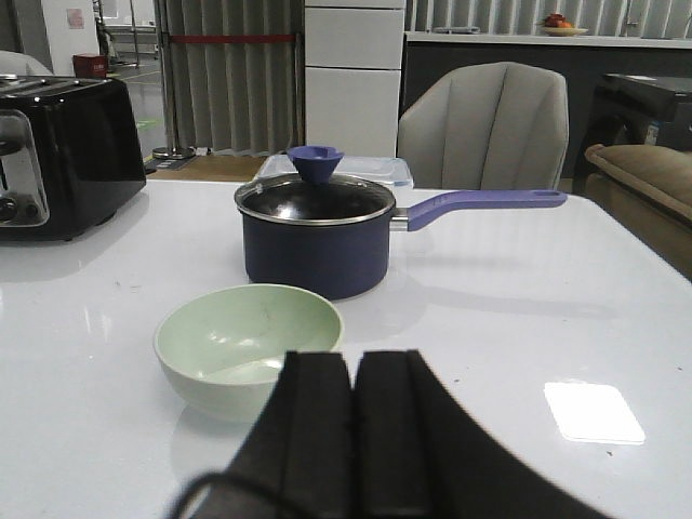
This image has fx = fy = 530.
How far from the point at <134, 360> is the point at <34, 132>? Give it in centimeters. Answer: 32.3
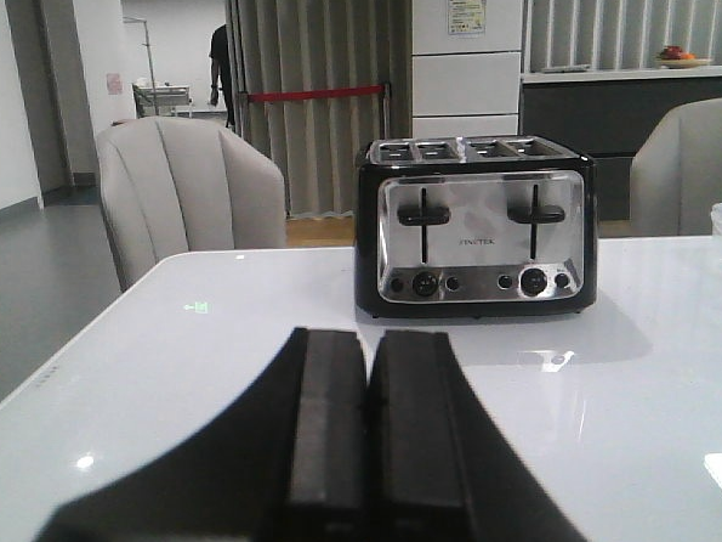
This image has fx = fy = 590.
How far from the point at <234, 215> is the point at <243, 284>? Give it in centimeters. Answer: 86.5
